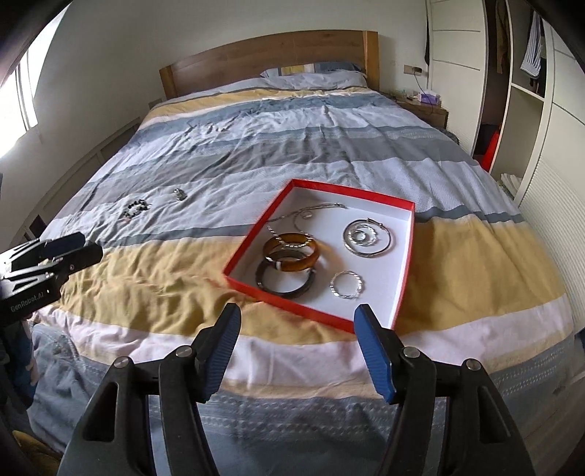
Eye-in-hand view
[request] Can you tell how far pixel [402, 121] is from the camera, in m?
[reply] 0.640 m.
[request] Depth of pixel [462, 137] from the viewer, in m?
[reply] 1.118 m.
[request] Is pixel [334, 385] or is pixel [268, 79] the farther one from the camera?
[reply] Pixel [268, 79].
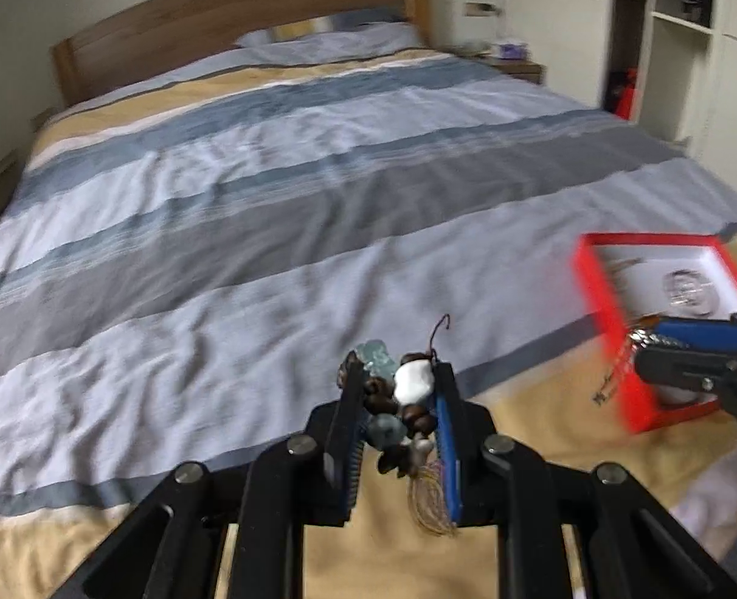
[request] Can you tell how far pixel [475, 220] is from the camera, in m?
[reply] 0.409 m.
[request] Depth of pixel [435, 54] from the viewer, in m?
[reply] 1.166 m.
[request] Is pixel [474, 34] or is pixel [699, 456] the farther one from the camera?
[reply] Pixel [474, 34].
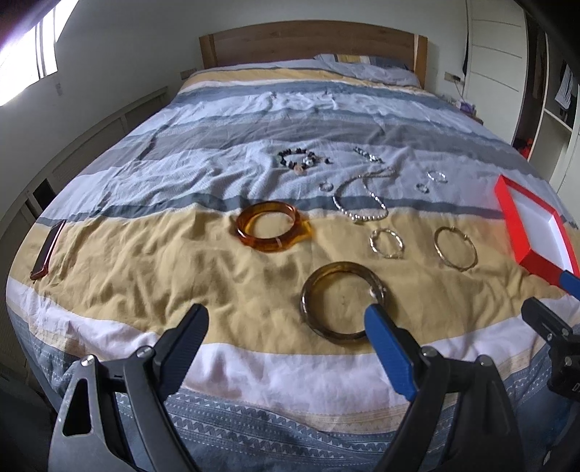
[request] Can you tell how far pixel [132, 238] is from the camera, in m?
[reply] 0.257 m.
[request] Depth of pixel [226, 123] from the viewer, in m?
[reply] 0.519 m.
[request] Is pixel [372, 130] or is pixel [437, 183] the farther one from the camera?
[reply] Pixel [372, 130].
